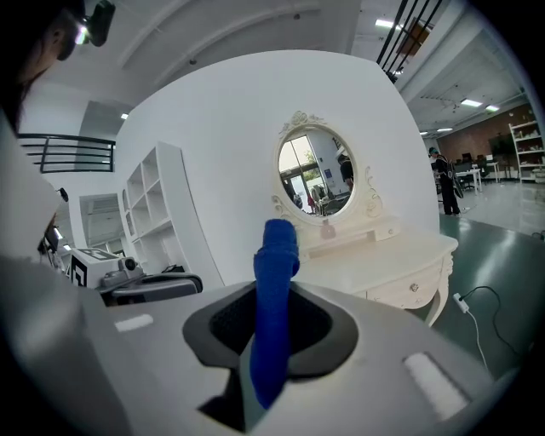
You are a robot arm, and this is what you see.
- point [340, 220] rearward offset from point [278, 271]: 633 millimeters.
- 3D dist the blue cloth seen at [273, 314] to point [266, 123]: 943 millimeters.
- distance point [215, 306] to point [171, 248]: 1555 millimeters.
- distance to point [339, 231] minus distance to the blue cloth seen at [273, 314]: 650 millimeters.
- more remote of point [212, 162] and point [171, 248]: Point [171, 248].
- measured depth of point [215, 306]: 61 millimeters.
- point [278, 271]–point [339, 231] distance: 750 millimeters.
